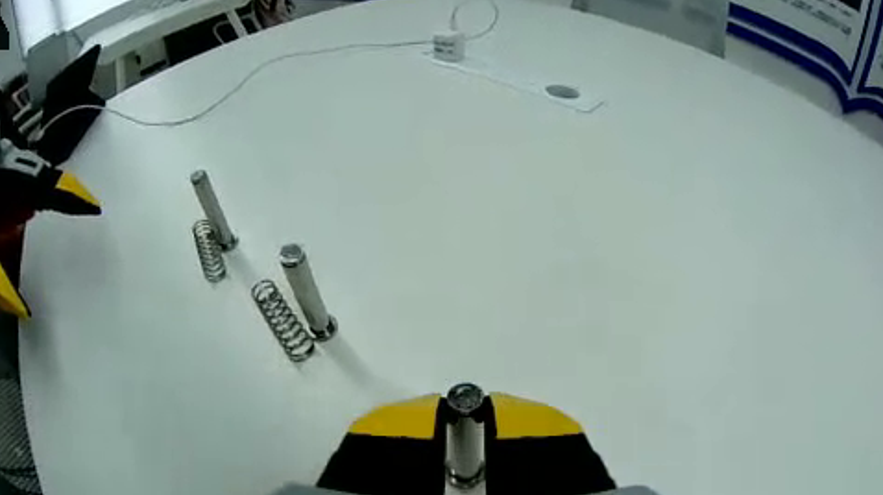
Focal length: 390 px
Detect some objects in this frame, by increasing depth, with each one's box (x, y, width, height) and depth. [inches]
metal coil spring: [251, 279, 65, 83]; 7.1 in
metal coil spring: [192, 220, 35, 63]; 9.0 in
white power strip: [432, 30, 34, 33]; 19.0 in
gray chair: [212, 2, 52, 42]; 71.6 in

